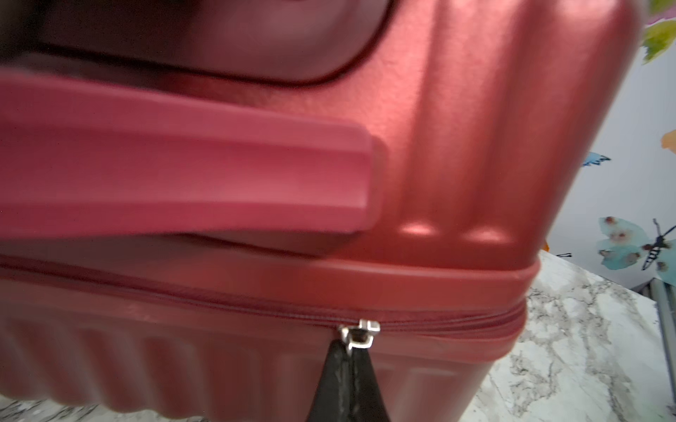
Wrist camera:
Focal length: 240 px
Is distance camera to pixel (x=205, y=379) smaller than 27 cm? True or false?
True
Taking depth into account, what's the distance between pixel (x=205, y=379) and pixel (x=108, y=332)?
Approx. 4.9 cm
Estimate the distance from the camera to the zippers near (x=219, y=304).
Approx. 9.4 cm
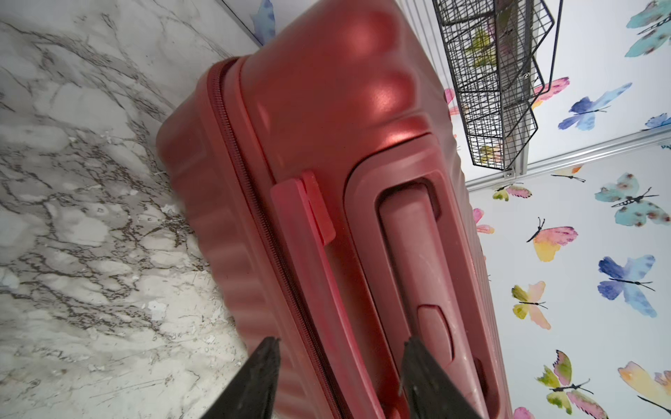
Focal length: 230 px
Is distance camera to pixel (x=475, y=191) smaller than 40 cm? True or false?
False
Taking depth into account, what's the distance between the zippers near (x=250, y=189) and pixel (x=229, y=235)?
Approx. 5.3 cm
Estimate the distance from the camera to the zippers near (x=250, y=189).
Approx. 14.8 cm
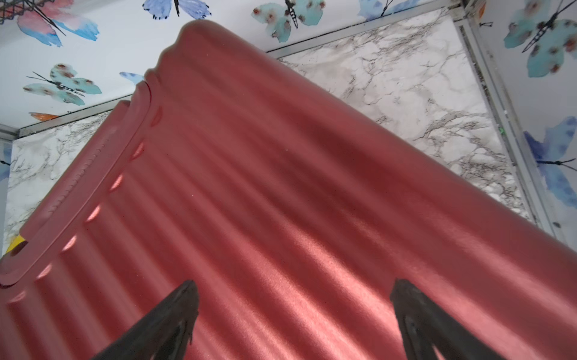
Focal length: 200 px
Is distance camera to pixel (x=306, y=61) smaller than 20 cm? True or false?
False
Taking depth into account, what's the distance between pixel (x=432, y=90) and pixel (x=459, y=343)?
Approx. 44.9 cm
Estimate the distance from the camera to pixel (x=173, y=300).
Approx. 8.2 cm
